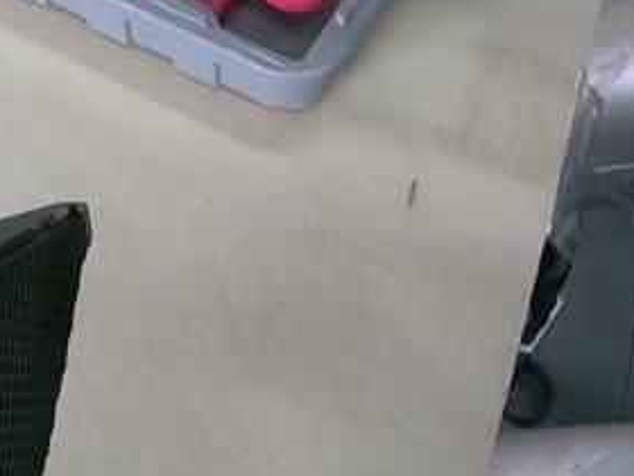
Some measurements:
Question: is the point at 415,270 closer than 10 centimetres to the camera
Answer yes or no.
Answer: No.

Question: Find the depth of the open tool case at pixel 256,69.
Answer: About 20.3 centimetres.

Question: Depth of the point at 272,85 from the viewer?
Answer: About 20.6 centimetres.

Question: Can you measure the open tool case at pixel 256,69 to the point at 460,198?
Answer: About 5.9 centimetres.

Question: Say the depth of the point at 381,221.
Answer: About 21.2 centimetres.

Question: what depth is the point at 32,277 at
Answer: About 8.3 centimetres.

